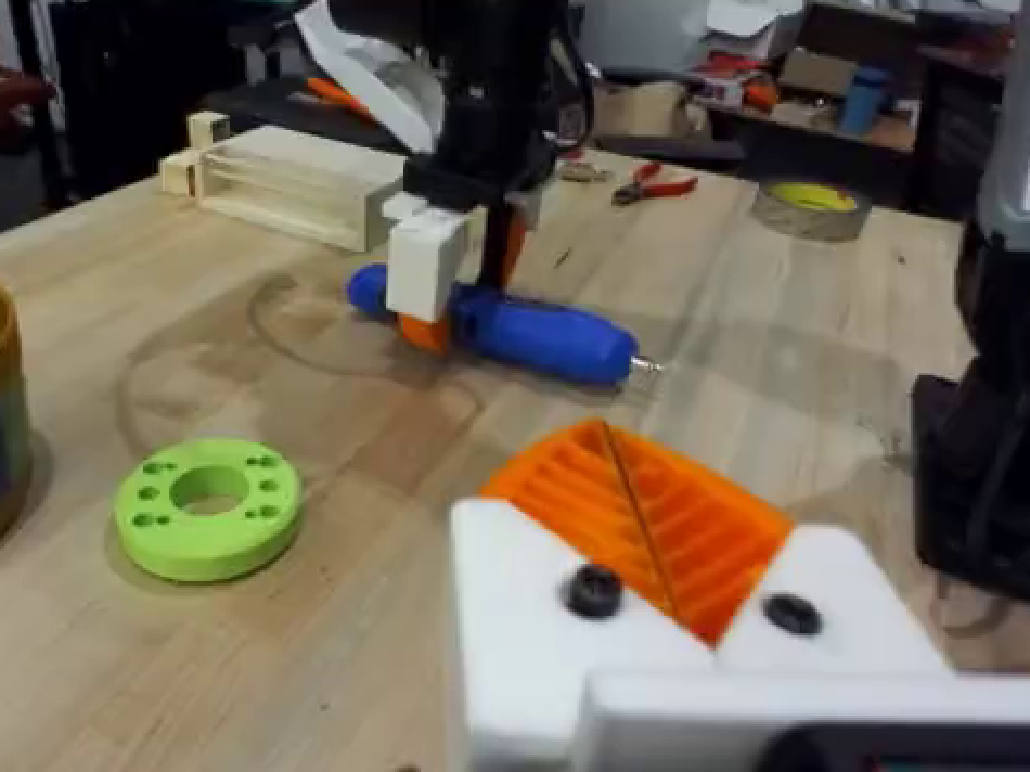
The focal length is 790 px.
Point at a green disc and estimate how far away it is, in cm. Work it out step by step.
Pixel: (200, 536)
Endpoints: (115, 517), (297, 504)
Apparent size = sqrt((297 - 115)^2 + (517 - 504)^2) = 182 px
Physical size ≈ 8.4 cm
Depth = focal length * physical size / apparent size = 790 * 8.4 / 182 = 36.5 cm
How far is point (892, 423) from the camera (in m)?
0.510
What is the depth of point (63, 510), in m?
0.396
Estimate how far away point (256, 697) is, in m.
0.316
